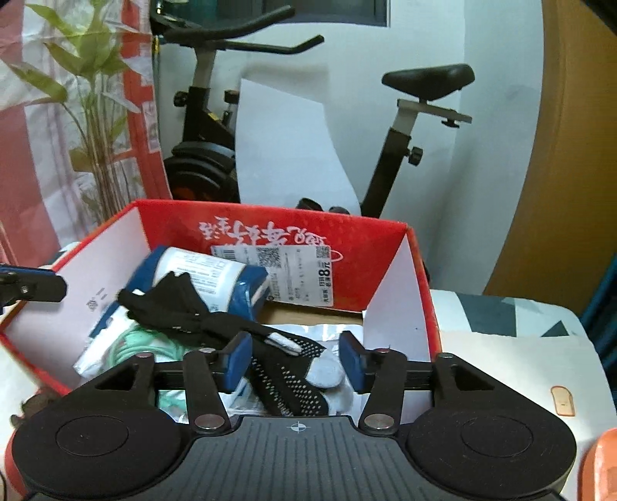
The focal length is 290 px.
### For the log: distance between the red cardboard box near column 386, row 247 and the blue-and-white wrapped roll near column 201, row 270 (cm)?
approx 18.1 cm

### Measured from the camera, is the red cardboard box near column 386, row 247 farther than pixel column 310, row 315?
no

### Looking at this photo, what's the depth of pixel column 169, row 274 (cm)?
I'd estimate 25.5 cm.

### At what distance from the camera does the blue-and-white wrapped roll near column 201, row 270 appear (cm)?
It's roughly 27.3 cm from the lens.

### If I'm looking through this camera, how far away is the patterned cover near column 488, row 315 (cm)?
About 33.0 cm from the camera.

### Which has the lower depth value, pixel column 387, row 207 or pixel column 250, row 308?
The closer one is pixel column 250, row 308.

### Camera distance of pixel column 73, row 259 (cm)?
The depth is 21.1 cm.

